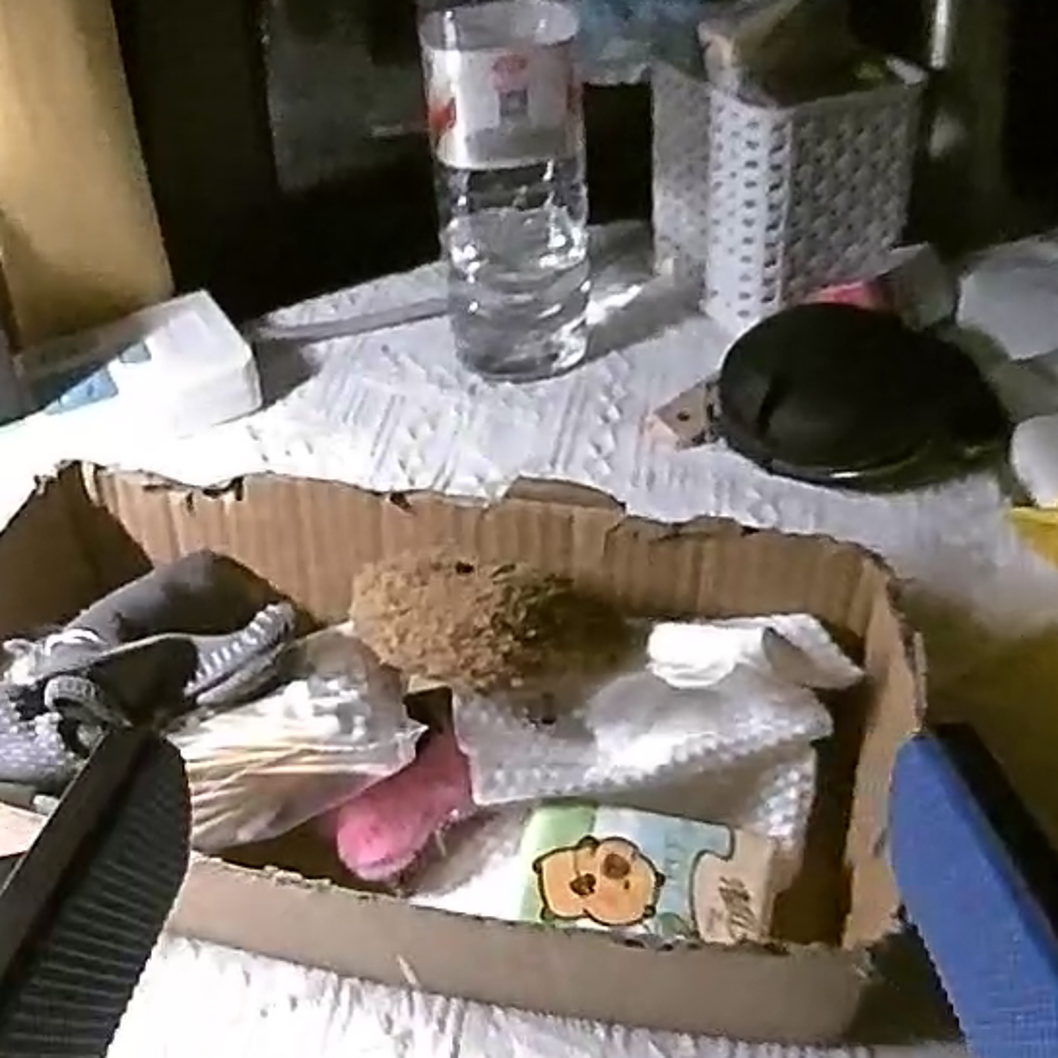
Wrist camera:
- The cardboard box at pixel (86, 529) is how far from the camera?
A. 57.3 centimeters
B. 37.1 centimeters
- B. 37.1 centimeters
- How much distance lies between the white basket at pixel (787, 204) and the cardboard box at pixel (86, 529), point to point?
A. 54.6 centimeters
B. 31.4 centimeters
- B. 31.4 centimeters
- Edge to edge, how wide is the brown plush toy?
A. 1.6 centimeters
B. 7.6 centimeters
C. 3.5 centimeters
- C. 3.5 centimeters
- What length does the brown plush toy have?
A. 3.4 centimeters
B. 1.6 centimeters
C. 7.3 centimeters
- C. 7.3 centimeters
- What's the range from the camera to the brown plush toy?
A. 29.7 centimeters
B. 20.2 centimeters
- A. 29.7 centimeters
